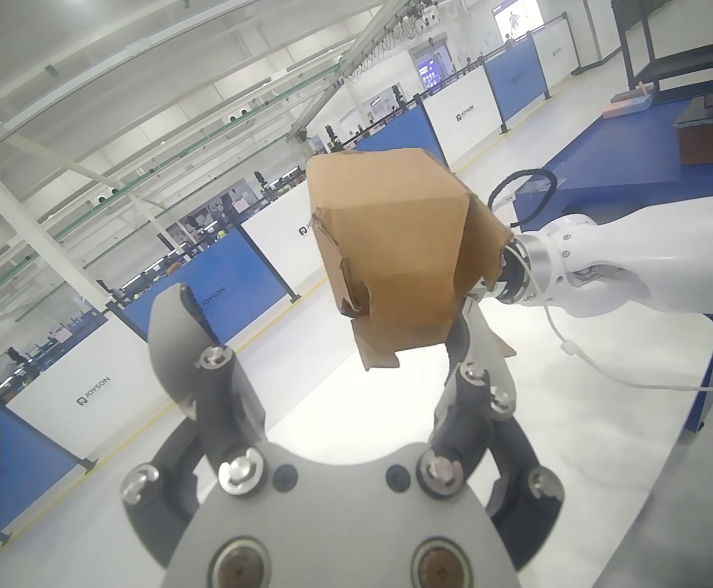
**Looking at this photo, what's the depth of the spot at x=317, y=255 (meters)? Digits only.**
3.50

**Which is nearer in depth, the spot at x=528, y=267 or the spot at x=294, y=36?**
spot at x=528, y=267

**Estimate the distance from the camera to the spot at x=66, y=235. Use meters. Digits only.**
3.70

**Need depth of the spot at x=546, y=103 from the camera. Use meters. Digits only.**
4.10

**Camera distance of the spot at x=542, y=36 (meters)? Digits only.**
3.91

